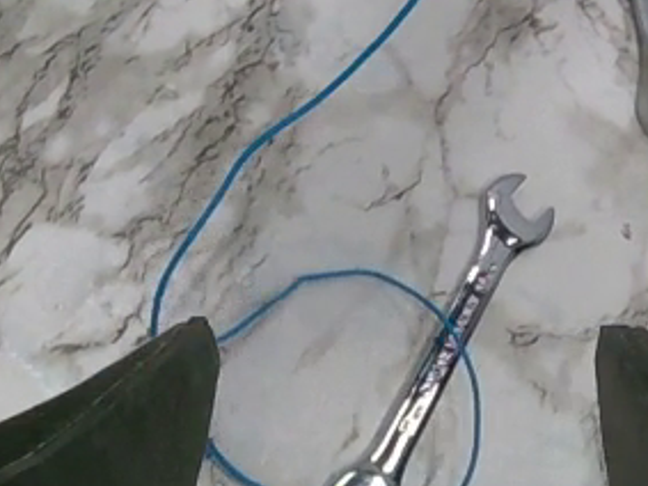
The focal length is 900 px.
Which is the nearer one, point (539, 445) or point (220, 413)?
point (220, 413)

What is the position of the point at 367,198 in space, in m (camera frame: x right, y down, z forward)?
(0.016, -0.016, 0.321)

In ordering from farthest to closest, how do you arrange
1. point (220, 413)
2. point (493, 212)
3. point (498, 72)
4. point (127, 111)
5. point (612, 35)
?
point (612, 35)
point (498, 72)
point (493, 212)
point (127, 111)
point (220, 413)

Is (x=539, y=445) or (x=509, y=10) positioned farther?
(x=509, y=10)

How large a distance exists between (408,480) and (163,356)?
183 mm

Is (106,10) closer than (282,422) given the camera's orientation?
No

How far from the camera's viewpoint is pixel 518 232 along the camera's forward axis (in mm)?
330

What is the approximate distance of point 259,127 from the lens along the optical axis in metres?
0.318

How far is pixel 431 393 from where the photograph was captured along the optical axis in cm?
29.9

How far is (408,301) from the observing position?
31.3 centimetres

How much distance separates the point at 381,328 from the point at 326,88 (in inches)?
3.58

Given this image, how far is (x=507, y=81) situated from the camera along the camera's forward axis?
357 millimetres

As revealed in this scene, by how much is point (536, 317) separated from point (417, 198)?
62mm

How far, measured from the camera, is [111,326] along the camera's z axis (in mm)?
281

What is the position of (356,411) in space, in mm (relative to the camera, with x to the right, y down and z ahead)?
(11, 55, 294)

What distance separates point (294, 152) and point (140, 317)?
0.257 ft

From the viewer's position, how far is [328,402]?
0.293m

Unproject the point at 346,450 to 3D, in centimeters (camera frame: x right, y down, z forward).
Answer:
(0.8, 6.6, 28.9)

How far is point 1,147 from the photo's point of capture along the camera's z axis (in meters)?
0.290

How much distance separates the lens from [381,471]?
0.287 m

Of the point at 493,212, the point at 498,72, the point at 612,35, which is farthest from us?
the point at 612,35

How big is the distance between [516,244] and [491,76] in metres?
0.072

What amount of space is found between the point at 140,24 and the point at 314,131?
69mm
